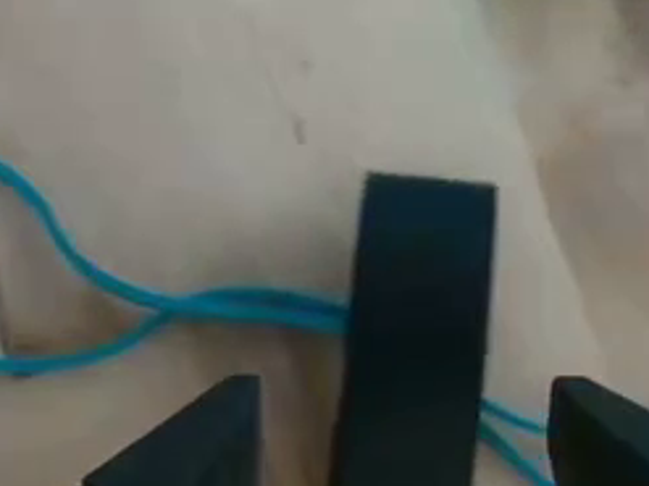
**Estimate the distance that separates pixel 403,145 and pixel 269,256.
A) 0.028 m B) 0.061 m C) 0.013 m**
A

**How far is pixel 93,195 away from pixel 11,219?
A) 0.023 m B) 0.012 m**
B

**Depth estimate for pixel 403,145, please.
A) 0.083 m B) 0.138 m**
B

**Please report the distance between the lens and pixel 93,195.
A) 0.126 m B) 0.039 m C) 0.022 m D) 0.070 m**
A

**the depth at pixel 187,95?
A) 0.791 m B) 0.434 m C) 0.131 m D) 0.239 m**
C

